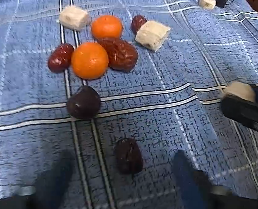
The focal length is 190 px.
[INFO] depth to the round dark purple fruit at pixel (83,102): 14 centimeters
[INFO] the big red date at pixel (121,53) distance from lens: 16 centimeters
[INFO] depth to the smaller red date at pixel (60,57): 16 centimeters
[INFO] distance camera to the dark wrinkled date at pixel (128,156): 12 centimeters
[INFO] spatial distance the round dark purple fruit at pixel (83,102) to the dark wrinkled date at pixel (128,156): 5 centimeters
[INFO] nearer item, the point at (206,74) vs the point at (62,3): the point at (206,74)
